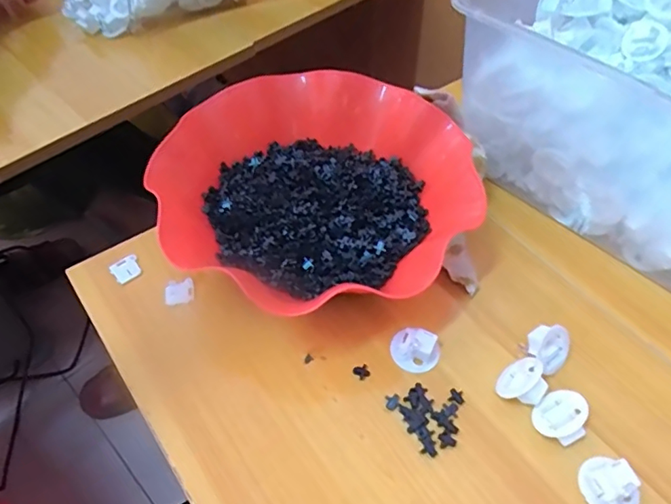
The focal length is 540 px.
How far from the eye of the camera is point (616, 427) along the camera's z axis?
0.328 metres

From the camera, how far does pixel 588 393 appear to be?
1.117 ft

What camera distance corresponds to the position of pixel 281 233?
1.245 ft

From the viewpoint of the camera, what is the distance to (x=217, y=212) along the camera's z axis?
1.275 ft

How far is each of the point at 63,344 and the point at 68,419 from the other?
0.126 metres

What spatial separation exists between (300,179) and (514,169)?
0.171m

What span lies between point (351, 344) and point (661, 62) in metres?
0.318

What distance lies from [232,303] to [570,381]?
0.232 metres

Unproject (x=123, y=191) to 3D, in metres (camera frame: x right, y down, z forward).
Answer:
(-0.352, -0.101, 0.887)

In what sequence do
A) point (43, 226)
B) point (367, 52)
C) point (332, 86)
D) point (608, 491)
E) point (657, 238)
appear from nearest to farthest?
point (608, 491), point (657, 238), point (332, 86), point (367, 52), point (43, 226)

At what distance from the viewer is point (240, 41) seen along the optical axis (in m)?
0.586

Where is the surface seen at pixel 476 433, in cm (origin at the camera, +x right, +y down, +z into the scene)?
(8.6, 11.0, 32.6)

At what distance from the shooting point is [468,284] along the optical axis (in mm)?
380

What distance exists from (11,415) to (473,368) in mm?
732

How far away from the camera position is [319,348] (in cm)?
35.9

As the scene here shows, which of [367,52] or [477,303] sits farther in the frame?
[367,52]

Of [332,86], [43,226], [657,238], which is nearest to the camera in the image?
[657,238]

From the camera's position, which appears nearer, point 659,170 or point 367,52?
point 659,170

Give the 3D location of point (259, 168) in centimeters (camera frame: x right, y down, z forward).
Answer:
(-5.7, -6.3, 40.4)

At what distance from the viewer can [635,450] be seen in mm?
318

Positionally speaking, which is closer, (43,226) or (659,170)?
(659,170)

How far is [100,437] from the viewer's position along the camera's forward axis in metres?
0.760

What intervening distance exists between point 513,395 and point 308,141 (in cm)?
24.7
